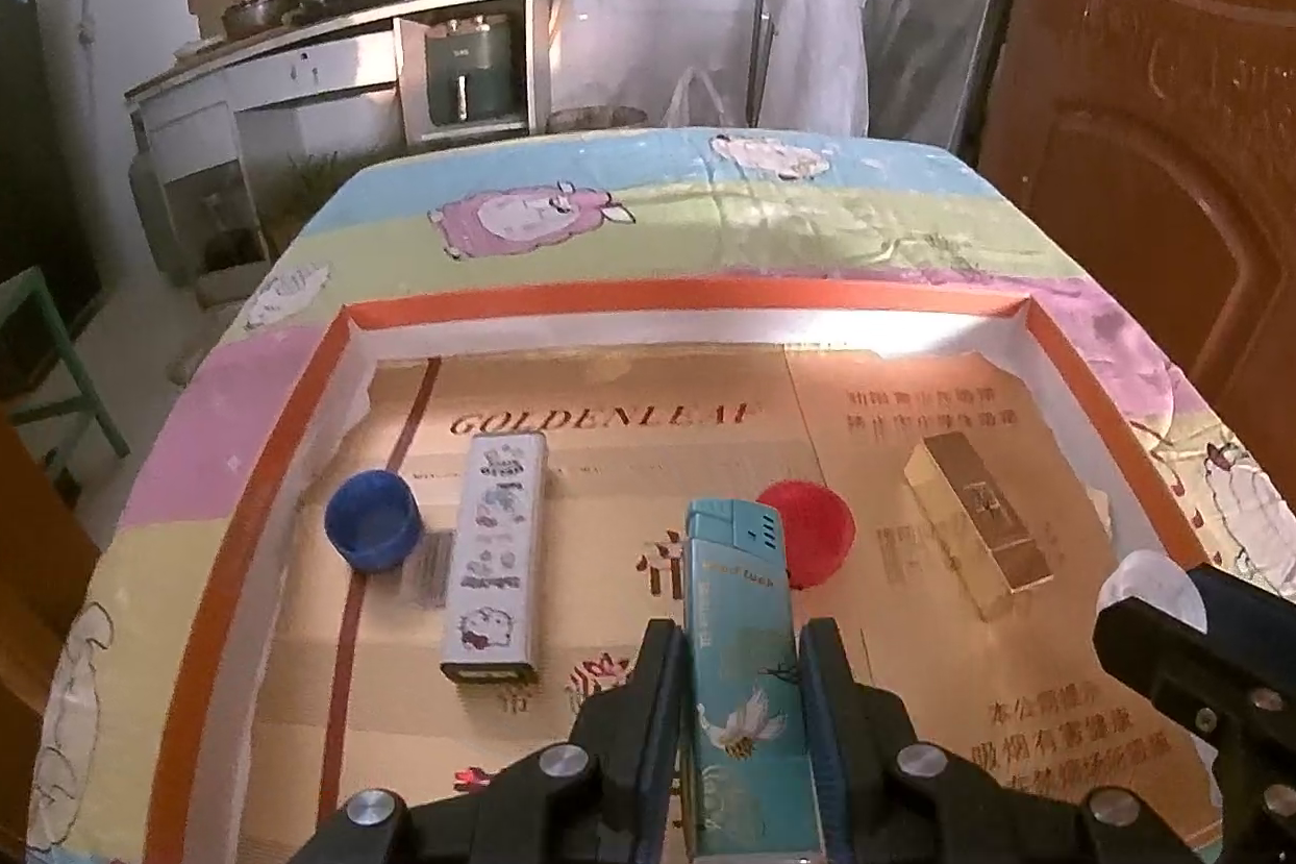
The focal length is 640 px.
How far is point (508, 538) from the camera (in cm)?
16.8
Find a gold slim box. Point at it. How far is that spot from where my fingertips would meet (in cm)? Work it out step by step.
Where the fingertips would meet: at (744, 640), depth: about 13.1 cm
Gold slim box: at (992, 551), depth: about 17.4 cm
Ahead = object depth - fingertip depth = 17.4 - 13.1 = 4.3 cm
Right of the fingertips: about 7.1 cm
Down from the fingertips: about -1.2 cm
Distance = sqrt(ahead^2 + right^2 + down^2) = sqrt(4.3^2 + 7.1^2 + (-1.2)^2) = 8.4 cm
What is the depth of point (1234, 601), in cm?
12.3
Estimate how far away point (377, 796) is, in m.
0.067
